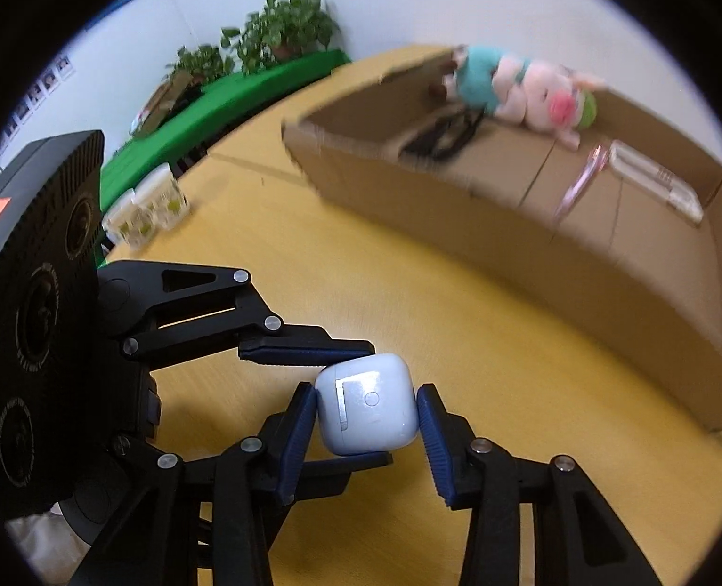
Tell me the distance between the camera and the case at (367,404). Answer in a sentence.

The depth is 109 mm.

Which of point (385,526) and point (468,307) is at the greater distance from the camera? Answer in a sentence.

It would be point (468,307).

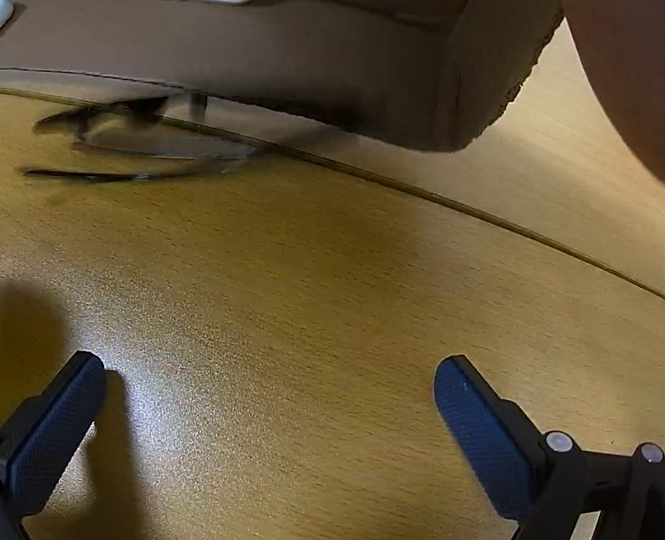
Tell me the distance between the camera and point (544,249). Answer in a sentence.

The depth is 160 mm.

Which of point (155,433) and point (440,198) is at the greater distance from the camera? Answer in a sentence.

It would be point (440,198).

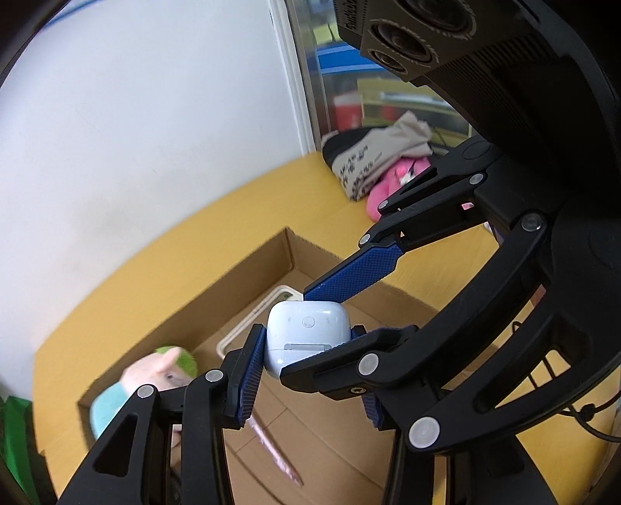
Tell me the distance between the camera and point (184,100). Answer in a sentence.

The depth is 504 mm.

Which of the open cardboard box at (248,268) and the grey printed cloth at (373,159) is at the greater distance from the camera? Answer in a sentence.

It would be the grey printed cloth.

